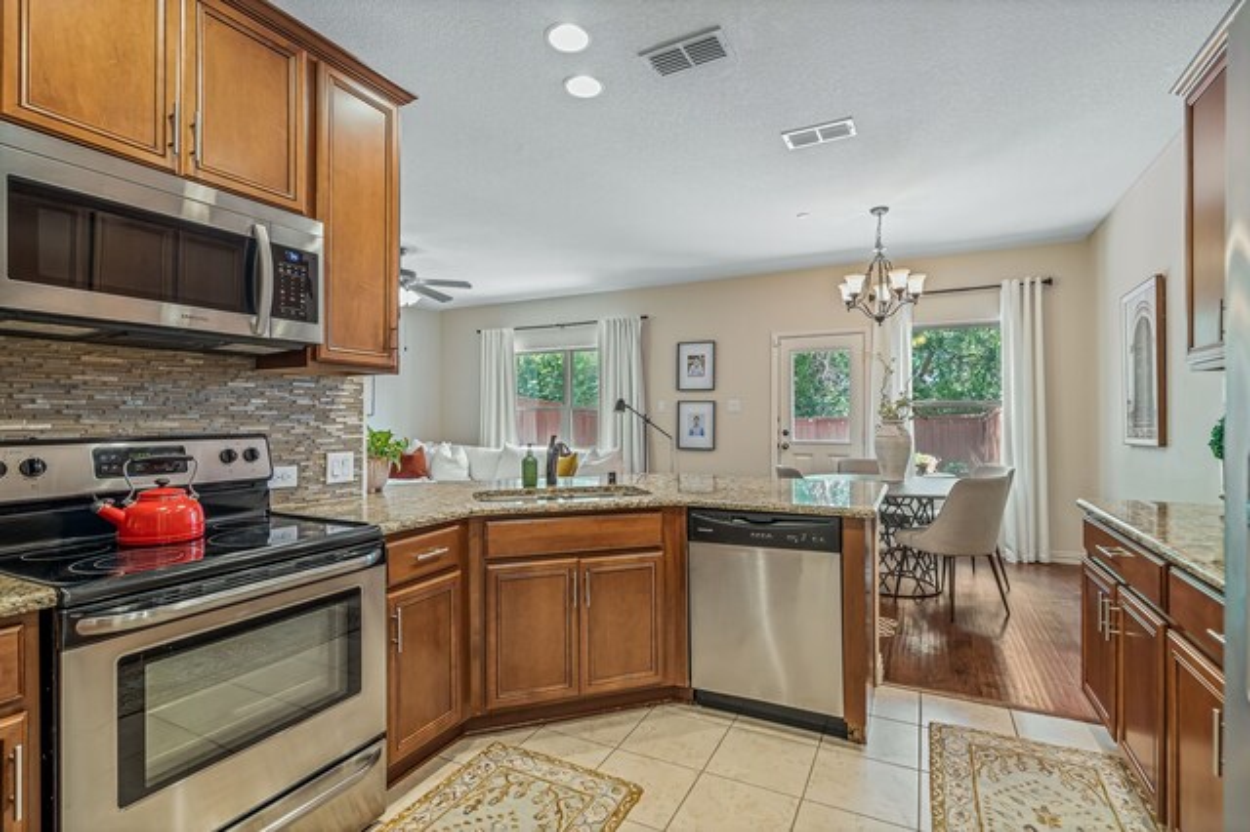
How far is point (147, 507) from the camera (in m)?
1.56
